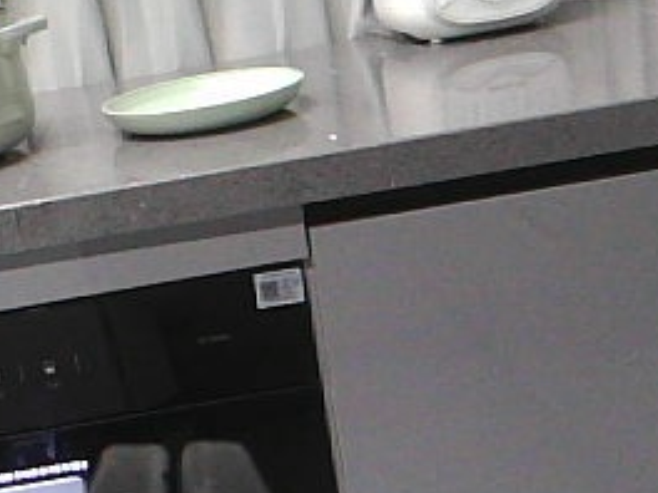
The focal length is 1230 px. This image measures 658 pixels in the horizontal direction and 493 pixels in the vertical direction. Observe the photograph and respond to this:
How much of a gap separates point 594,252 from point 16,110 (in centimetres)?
52.7

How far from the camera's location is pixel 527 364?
106.7 centimetres

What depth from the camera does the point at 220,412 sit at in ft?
3.43

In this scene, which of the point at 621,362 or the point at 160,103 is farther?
the point at 160,103

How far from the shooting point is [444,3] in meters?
1.40

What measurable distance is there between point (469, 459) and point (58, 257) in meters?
0.39

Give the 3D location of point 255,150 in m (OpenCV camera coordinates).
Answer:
(-0.061, -0.080, 1.030)

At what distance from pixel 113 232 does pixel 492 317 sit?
323 mm

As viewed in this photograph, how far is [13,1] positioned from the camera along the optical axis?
1.55 meters

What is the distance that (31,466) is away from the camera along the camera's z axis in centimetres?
103.3

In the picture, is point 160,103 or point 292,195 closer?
point 292,195

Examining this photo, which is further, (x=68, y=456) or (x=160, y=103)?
(x=160, y=103)

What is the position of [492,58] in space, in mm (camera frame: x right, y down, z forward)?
(165, -193, 1292)

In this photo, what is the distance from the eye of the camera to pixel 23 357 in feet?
3.30

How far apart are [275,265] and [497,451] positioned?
255 mm

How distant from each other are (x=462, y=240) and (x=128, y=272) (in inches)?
10.77

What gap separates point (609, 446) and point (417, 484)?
166 millimetres

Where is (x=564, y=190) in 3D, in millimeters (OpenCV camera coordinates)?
(188, -45, 1026)

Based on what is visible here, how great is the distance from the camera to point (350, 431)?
1.06 meters

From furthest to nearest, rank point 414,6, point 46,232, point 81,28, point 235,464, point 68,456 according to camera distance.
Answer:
1. point 81,28
2. point 414,6
3. point 68,456
4. point 46,232
5. point 235,464

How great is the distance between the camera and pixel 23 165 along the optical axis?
1101 millimetres

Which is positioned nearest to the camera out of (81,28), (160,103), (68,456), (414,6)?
(68,456)

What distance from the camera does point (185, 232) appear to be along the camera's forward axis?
0.99 metres
